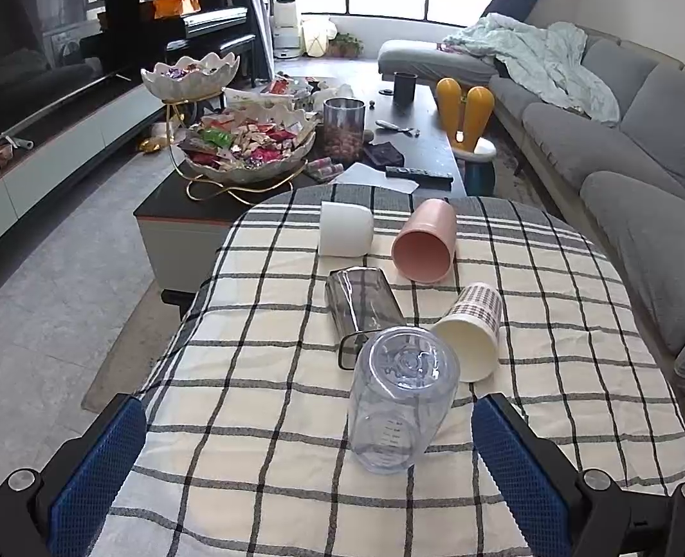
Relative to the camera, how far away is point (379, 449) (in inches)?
10.90

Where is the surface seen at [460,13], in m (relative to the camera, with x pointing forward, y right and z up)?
(3.787, 1.467, 3.136)

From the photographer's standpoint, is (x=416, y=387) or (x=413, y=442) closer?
(x=416, y=387)

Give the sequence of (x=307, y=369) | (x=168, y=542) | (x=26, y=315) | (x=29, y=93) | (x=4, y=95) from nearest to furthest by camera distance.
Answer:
(x=168, y=542) < (x=307, y=369) < (x=26, y=315) < (x=4, y=95) < (x=29, y=93)

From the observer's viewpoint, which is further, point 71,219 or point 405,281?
point 71,219

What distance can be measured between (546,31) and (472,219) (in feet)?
8.416

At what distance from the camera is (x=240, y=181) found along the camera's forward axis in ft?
2.348

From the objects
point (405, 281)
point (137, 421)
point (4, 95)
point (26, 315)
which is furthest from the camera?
point (4, 95)

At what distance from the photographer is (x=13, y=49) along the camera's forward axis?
1.103 metres

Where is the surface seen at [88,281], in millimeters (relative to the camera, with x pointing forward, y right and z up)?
(1170, -879, -8)

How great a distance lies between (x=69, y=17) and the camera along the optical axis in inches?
55.18

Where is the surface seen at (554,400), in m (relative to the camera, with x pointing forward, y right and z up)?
(0.358, 0.224, -0.125)

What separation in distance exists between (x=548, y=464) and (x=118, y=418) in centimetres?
10.4

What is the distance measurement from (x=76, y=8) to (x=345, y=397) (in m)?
2.423

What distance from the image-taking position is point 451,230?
0.476m

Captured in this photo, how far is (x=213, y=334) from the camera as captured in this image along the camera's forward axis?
403 mm

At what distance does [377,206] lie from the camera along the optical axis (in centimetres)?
60.4

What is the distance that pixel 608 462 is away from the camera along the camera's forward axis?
299 mm

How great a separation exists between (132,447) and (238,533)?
222 millimetres

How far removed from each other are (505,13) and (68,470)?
3.708 m

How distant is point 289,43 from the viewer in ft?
13.702

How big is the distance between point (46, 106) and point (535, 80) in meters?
2.609

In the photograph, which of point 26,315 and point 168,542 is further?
point 26,315
